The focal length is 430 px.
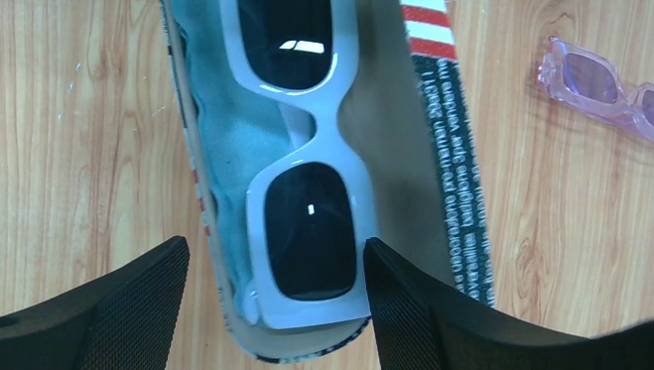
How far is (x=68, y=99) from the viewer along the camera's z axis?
21.1cm

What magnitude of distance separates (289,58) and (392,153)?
4.8 cm

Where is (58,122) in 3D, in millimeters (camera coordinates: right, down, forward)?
(-139, -33, 210)

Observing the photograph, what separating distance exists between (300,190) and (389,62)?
0.051 metres

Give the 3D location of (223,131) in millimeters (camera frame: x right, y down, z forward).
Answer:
(-37, -19, 148)

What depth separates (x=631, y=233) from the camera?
0.375 m

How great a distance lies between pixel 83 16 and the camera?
211 millimetres

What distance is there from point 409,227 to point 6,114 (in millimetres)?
204

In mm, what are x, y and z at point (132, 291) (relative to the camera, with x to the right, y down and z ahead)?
(-46, 25, 96)

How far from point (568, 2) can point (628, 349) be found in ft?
1.181

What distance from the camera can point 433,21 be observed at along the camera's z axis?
4.24 inches

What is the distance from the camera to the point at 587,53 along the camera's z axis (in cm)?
31.5

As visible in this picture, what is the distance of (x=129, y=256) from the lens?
0.746 ft

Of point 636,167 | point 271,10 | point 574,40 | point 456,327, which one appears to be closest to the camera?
point 456,327

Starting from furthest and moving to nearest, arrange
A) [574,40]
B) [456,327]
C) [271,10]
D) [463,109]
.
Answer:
[574,40]
[271,10]
[463,109]
[456,327]

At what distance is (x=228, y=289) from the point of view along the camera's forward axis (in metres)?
0.150

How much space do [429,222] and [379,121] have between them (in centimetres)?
3.9

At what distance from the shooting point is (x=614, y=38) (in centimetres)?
35.1

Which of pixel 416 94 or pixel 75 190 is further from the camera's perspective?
pixel 75 190

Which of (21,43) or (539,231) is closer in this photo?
(21,43)

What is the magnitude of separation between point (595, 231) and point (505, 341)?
35.1 cm

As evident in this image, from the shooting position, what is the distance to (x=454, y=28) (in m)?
0.296

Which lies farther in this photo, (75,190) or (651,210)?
(651,210)
